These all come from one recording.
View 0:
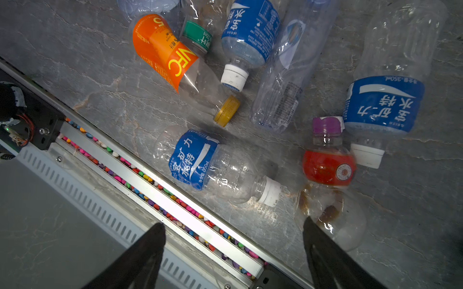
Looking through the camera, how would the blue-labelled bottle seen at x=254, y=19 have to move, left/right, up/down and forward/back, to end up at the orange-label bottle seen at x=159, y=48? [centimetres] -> 10.5 centimeters to the left, 2.5 centimeters down, 0.9 centimeters forward.
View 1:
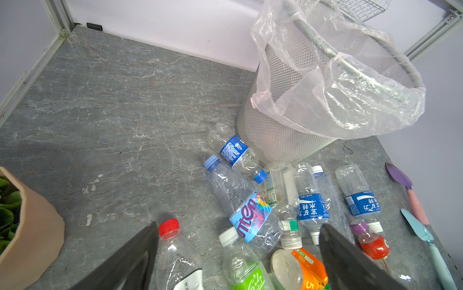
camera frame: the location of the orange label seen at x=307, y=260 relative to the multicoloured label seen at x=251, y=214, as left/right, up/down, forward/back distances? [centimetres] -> 10.5 centimeters to the right, 8.0 centimeters down, 0.2 centimeters forward.
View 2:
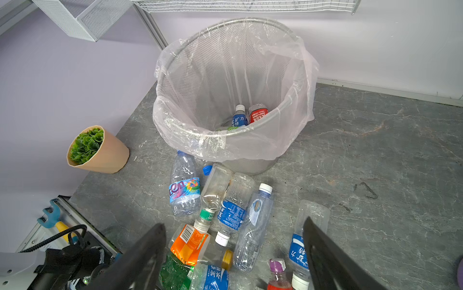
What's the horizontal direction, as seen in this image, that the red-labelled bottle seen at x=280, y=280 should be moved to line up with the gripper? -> Left.
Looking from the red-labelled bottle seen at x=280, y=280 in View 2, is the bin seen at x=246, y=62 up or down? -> Up.
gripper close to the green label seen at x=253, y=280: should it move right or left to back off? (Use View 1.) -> Left.
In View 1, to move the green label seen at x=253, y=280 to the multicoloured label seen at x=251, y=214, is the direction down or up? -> Up.
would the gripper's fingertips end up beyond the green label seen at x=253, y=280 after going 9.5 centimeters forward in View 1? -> Yes.
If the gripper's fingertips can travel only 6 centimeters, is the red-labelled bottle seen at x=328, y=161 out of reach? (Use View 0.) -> Yes.
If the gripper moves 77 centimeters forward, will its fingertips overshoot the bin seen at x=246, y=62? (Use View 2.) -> Yes.
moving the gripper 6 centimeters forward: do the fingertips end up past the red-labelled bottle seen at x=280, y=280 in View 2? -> No.
